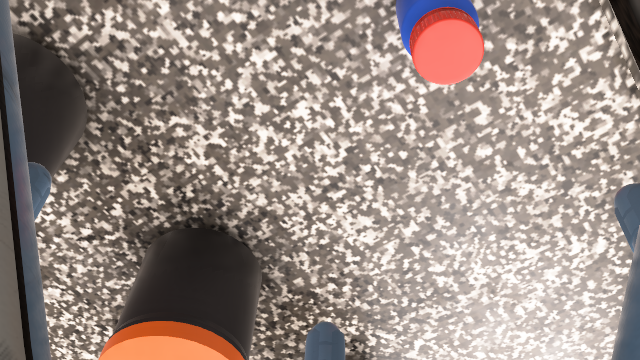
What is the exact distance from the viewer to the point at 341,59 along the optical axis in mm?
383

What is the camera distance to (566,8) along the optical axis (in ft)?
1.179

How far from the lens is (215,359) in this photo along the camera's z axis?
37.7 cm

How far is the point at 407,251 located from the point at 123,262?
232 millimetres

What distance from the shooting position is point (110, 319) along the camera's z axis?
1.739 feet

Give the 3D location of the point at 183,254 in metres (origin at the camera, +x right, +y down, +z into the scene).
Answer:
(-0.099, 0.054, 0.432)

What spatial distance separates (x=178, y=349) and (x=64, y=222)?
16.4cm

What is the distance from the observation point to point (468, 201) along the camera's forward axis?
1.455ft

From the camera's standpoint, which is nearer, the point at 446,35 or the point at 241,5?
the point at 446,35

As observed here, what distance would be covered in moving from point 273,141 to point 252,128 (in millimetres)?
17

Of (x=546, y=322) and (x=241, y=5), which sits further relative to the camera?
(x=546, y=322)

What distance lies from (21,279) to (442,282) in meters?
0.468

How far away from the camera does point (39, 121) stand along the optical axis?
1.124 feet

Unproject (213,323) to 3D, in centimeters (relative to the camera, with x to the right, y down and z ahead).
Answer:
(-7.0, 9.4, 39.0)

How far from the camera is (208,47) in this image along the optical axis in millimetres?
381

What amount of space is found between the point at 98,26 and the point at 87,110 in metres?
0.063

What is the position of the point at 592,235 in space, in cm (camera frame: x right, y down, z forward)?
(20.9, 4.3, 45.8)

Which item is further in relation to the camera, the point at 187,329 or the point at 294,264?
the point at 294,264

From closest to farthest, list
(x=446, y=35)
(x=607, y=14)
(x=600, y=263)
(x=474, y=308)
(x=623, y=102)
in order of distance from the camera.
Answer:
(x=446, y=35)
(x=607, y=14)
(x=623, y=102)
(x=600, y=263)
(x=474, y=308)

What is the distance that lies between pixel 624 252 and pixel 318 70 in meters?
0.282

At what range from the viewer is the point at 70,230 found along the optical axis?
47.3cm

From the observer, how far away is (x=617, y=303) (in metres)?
0.498

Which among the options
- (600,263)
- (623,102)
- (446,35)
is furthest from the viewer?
(600,263)
